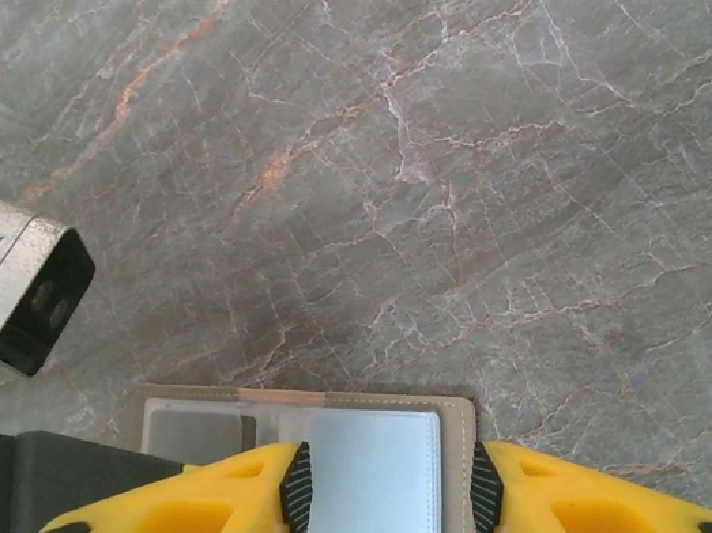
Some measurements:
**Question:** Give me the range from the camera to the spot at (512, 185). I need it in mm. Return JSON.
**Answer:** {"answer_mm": 195}

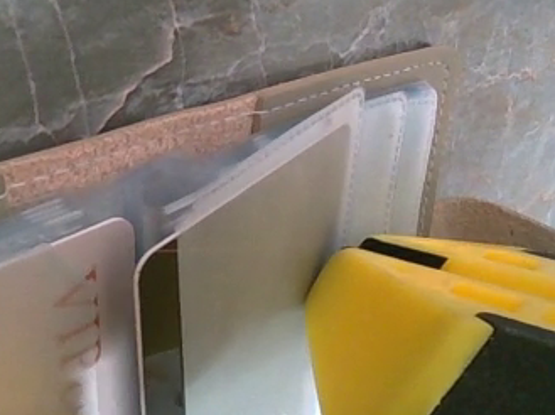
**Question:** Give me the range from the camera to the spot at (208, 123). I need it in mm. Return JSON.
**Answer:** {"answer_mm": 98}

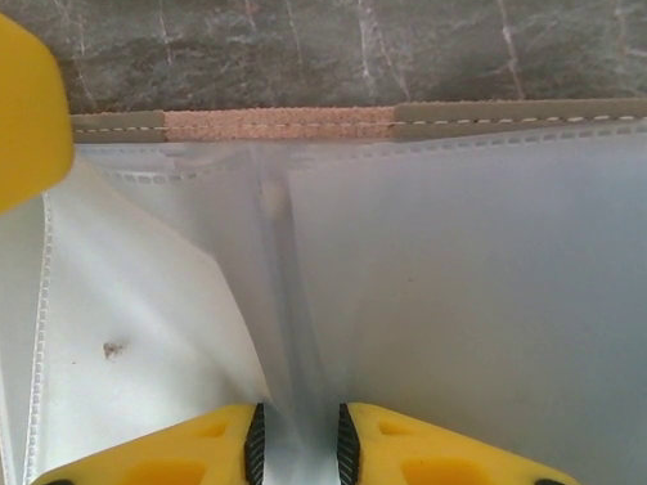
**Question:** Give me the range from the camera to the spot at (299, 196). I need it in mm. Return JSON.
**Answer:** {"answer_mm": 86}

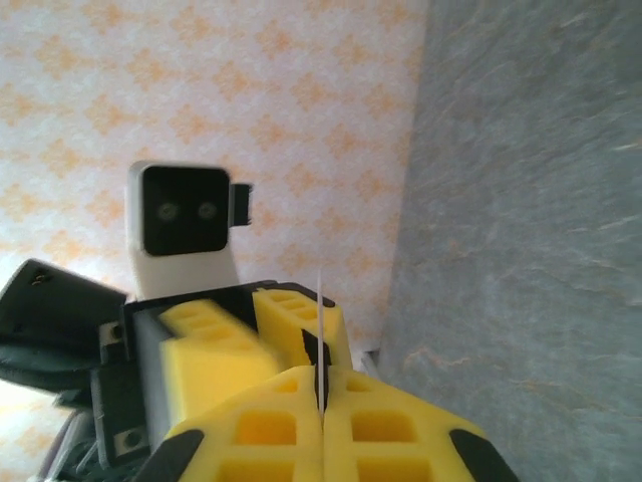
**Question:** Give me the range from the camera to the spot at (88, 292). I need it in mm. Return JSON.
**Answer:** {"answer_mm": 225}

